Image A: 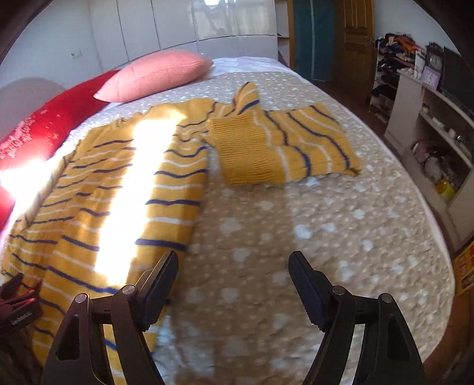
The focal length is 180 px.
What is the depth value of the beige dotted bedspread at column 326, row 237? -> It's roughly 5.2 in from the lens.
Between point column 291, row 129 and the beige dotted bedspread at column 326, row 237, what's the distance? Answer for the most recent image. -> Best guess: 4.9 in.
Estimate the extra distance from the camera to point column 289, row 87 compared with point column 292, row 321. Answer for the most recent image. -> 11.3 in.
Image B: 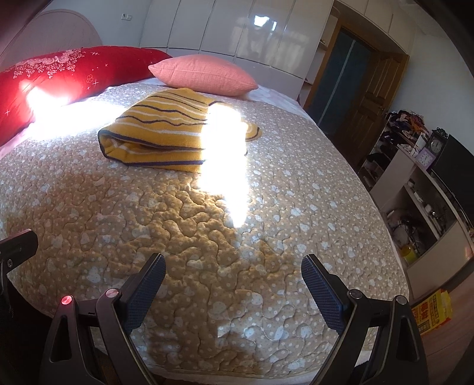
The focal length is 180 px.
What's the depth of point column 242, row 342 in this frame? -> That's 4.6 in.
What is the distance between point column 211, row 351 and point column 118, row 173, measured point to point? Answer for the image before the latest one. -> Somewhere around 9.1 in.
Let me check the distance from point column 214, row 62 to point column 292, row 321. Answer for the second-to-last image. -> About 45.0 in, straight-line.
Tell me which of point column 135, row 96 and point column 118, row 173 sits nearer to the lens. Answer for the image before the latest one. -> It looks like point column 118, row 173 is nearer.
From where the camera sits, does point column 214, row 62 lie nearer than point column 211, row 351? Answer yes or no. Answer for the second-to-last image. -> no
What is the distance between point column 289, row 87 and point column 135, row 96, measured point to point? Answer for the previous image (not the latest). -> Approximately 19.7 in.
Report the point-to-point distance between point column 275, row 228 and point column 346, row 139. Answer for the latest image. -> 116.5 in
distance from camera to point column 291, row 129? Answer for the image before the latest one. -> Its depth is about 7.4 in.
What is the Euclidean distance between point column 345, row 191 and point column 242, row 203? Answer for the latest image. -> Roughly 9.3 in.
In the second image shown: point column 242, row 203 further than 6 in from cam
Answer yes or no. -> yes
